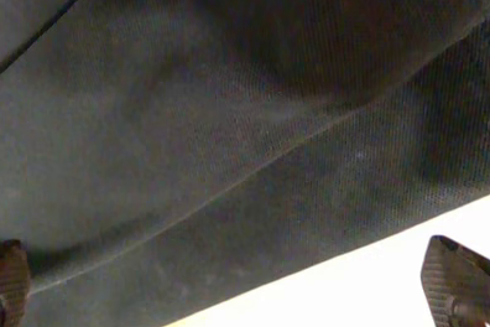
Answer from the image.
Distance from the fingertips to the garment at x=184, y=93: 6.3 cm.
